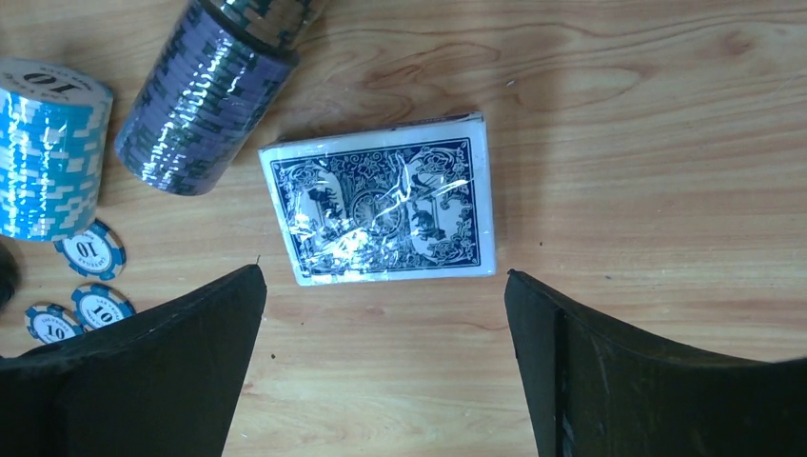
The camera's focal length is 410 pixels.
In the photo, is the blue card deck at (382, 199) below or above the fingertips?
Above
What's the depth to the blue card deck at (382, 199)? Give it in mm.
Around 164 mm
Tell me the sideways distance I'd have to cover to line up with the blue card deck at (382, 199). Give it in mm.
Left by 1 mm
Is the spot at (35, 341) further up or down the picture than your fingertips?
Down
